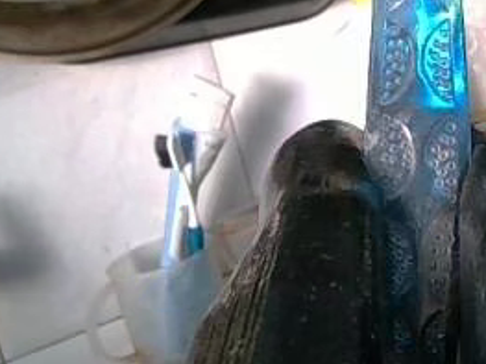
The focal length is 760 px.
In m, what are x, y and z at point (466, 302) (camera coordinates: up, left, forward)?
(-0.012, -0.022, 0.073)

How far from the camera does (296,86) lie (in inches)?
22.56

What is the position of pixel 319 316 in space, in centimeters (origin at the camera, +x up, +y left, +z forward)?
(-1.1, -0.6, 6.3)

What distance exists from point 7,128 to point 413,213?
18.00 inches

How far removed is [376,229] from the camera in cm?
7.5

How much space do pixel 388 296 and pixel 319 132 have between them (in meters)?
0.027

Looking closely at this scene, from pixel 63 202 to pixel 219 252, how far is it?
115 millimetres

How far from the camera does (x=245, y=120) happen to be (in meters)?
0.562

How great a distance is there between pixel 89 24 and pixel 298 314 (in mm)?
424

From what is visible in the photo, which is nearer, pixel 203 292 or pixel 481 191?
pixel 481 191

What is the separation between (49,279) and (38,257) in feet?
0.056

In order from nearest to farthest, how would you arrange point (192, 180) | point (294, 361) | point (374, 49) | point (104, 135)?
1. point (294, 361)
2. point (374, 49)
3. point (192, 180)
4. point (104, 135)

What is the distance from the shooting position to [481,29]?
58.7 cm

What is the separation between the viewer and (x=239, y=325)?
6.5cm

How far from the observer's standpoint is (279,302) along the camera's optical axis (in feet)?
0.211

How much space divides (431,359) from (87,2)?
403 mm

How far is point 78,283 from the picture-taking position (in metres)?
0.534

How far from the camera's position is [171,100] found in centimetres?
54.2

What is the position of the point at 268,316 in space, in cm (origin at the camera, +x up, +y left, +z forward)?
(-1.1, -0.2, 6.3)

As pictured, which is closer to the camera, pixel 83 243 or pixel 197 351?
pixel 197 351

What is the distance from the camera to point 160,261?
514mm

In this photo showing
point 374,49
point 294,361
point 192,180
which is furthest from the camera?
point 192,180
